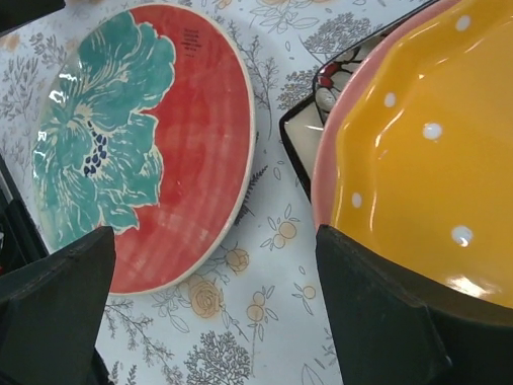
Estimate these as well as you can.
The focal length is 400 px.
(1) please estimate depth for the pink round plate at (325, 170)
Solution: 21.1 cm
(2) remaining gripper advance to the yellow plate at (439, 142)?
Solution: 5.1 cm
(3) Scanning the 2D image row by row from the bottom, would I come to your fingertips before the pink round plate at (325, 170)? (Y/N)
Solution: Y
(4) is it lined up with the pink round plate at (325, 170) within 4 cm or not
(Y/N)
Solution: N
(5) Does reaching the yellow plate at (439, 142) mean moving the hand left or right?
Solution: right
